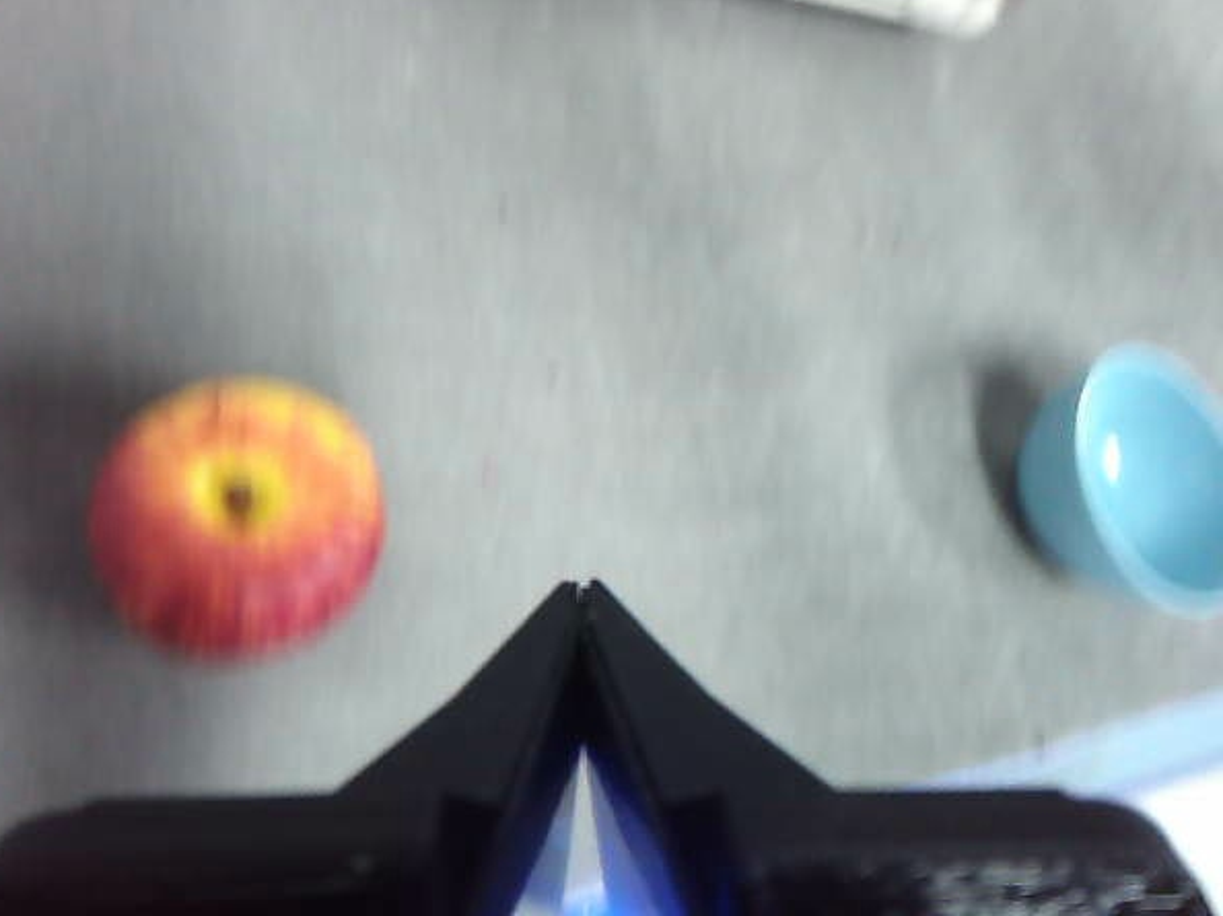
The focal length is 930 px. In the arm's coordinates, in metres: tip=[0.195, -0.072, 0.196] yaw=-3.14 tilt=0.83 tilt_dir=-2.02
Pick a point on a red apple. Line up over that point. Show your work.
Red apple: pixel (237, 515)
Going straight down, the gripper lands at: (312, 728)
Gap right in the picture ≈ -0.035 m
Gap up in the picture ≈ 0.046 m
Picture right, in the arm's axes = (cos(yaw), sin(yaw)) = (cos(-3.14), sin(-3.14)) = (-1.000, -0.002)
Picture up, in the arm's axes = (-sin(yaw), cos(yaw)) = (0.002, -1.000)
Move = gap right × picture right + gap up × picture up = -0.035 × (-1.000, -0.002) + 0.046 × (0.002, -1.000) = (0.035, -0.046) m
Goal = tip + move = (0.195, -0.072) + (0.035, -0.046) = (0.230, -0.118) m
Distance to move = √(0.035² + (-0.046)²) = 0.058 m
Lined up already (within 0.02 m)? 0.058 ≥ 0.02, so no
